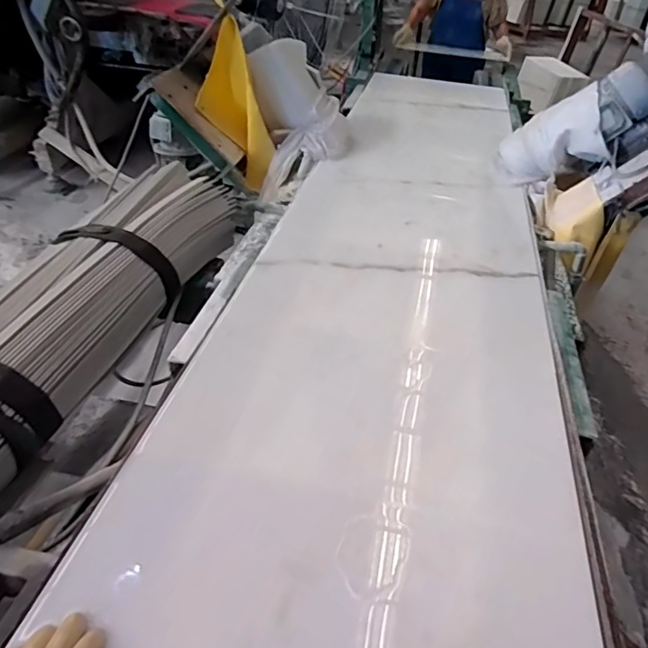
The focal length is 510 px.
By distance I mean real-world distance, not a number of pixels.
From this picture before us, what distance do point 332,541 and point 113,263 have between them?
721 mm

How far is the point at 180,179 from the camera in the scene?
1.285 meters

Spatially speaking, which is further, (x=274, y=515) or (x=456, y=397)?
(x=456, y=397)

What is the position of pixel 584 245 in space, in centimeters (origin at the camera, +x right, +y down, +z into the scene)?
(69.3, -21.1, 129.6)

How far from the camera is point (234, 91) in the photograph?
140.6 centimetres

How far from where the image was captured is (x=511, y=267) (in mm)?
1120

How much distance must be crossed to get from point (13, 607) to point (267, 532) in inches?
11.04

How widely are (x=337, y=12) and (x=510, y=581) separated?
232.7 centimetres

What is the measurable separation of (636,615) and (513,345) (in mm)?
604

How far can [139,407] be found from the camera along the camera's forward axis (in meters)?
1.127

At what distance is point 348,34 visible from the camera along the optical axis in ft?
7.641

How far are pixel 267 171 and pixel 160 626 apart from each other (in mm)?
1200

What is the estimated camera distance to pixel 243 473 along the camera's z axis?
2.400 feet

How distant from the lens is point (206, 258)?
1.272m

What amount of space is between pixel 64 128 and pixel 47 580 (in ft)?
8.019

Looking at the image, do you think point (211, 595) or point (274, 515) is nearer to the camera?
point (211, 595)

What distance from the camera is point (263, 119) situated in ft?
4.749

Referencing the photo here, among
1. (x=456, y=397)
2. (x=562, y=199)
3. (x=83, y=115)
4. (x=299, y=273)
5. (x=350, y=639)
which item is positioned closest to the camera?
(x=350, y=639)

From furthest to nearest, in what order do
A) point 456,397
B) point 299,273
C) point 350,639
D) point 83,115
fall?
point 83,115, point 299,273, point 456,397, point 350,639

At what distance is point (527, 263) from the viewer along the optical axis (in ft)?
3.704

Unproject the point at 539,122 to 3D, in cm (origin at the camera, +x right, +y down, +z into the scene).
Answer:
(64.4, -60.4, 143.9)

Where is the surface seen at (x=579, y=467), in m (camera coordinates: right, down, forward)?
(0.369, 0.204, 0.731)

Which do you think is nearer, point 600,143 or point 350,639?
point 350,639
